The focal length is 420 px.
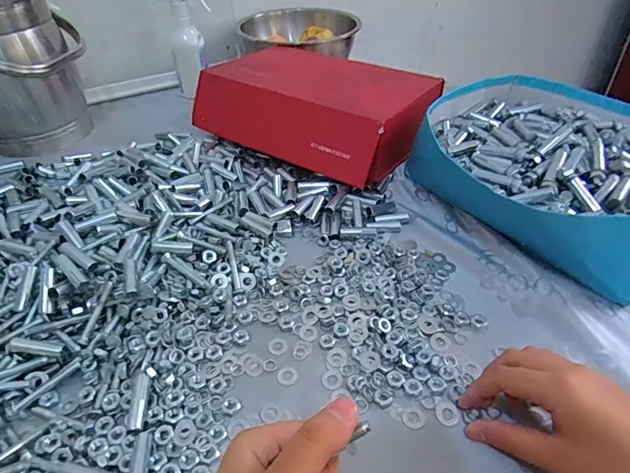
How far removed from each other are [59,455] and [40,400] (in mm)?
56

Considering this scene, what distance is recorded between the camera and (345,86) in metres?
0.561

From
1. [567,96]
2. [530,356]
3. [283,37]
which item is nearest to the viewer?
[530,356]

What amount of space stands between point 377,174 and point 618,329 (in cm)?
28.2

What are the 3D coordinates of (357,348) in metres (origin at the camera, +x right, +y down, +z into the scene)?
(0.035, 0.094, 0.350)

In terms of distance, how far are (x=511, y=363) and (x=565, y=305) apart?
125mm

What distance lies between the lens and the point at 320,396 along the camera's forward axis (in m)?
0.324

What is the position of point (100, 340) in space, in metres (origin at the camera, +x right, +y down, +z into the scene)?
(-0.180, 0.088, 0.353)

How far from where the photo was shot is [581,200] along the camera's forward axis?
39.8cm

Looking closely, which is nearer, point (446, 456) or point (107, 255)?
point (446, 456)

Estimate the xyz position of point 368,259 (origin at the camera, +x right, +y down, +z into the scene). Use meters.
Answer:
(0.054, 0.023, 0.428)

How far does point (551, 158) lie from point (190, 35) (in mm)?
592

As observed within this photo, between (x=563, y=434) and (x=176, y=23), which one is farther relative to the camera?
(x=176, y=23)

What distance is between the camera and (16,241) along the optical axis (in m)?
0.438

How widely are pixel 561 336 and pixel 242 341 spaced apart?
270 millimetres

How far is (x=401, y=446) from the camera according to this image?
29.4 cm

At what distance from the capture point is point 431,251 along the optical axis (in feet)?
1.452

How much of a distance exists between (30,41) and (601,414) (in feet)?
2.465

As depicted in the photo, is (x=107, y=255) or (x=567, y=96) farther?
(x=567, y=96)

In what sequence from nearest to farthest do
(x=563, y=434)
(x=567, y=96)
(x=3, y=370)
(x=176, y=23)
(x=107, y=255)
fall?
(x=563, y=434) → (x=3, y=370) → (x=107, y=255) → (x=567, y=96) → (x=176, y=23)

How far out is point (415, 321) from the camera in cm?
36.6

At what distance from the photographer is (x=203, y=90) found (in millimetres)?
599

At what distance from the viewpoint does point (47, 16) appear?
59.1 cm
